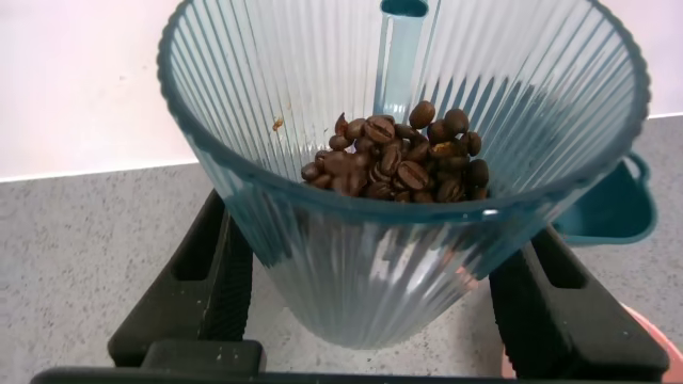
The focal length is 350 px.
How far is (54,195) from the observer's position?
16.23 inches

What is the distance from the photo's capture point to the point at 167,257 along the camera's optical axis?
37.5 cm

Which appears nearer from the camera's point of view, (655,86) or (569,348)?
(569,348)

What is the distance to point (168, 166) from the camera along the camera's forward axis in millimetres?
448

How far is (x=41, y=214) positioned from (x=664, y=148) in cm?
85.8

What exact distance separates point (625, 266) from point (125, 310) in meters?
0.553

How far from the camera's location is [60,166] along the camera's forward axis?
419 millimetres

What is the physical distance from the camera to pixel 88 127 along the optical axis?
1.252ft

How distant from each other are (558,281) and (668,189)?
0.566m

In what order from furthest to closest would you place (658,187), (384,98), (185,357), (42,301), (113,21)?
1. (658,187)
2. (42,301)
3. (113,21)
4. (384,98)
5. (185,357)

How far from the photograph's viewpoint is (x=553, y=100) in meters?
0.089

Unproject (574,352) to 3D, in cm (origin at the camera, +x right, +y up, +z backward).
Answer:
(4.6, -3.1, -6.6)

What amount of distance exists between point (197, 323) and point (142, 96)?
37.0 cm

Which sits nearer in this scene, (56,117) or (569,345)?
(569,345)

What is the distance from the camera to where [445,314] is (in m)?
0.354

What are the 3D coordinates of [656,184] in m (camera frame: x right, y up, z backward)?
(0.450, 0.009, -0.477)

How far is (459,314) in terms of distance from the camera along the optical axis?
13.94 inches

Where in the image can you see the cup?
(404, 228)
